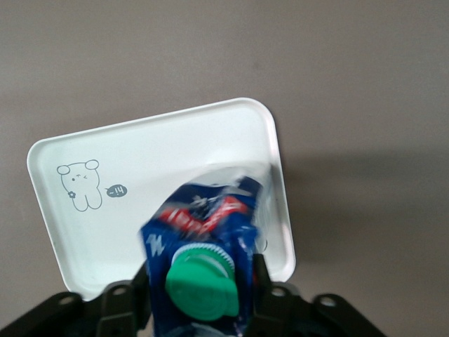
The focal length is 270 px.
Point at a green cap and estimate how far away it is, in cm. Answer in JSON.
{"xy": [200, 283], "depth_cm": 11.9}
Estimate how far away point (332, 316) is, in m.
0.098
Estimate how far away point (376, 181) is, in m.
0.291
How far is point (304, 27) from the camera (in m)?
0.273
